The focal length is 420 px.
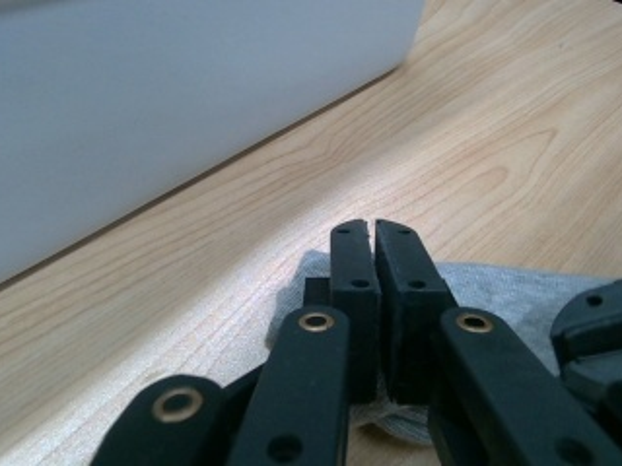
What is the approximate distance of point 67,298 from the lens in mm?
131

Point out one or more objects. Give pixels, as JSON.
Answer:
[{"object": "cloth", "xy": [518, 292]}]

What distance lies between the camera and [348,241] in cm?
9.7

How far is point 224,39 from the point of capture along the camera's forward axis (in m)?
0.132

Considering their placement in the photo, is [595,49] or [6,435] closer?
[6,435]

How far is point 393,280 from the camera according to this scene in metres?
0.080

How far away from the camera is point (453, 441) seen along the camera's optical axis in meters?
0.064

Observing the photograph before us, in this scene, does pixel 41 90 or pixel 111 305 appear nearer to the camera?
pixel 41 90

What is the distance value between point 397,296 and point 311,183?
0.101 m

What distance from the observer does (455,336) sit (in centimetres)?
6.5

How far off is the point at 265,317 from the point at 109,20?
8.9cm

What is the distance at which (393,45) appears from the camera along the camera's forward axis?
8.29 inches

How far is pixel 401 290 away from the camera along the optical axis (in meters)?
0.075

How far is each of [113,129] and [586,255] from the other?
0.168m

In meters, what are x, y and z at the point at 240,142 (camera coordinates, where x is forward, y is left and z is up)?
(0.169, 0.028, 0.036)

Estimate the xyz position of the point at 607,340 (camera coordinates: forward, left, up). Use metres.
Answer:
(0.075, -0.055, -0.020)

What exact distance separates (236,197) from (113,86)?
0.195ft
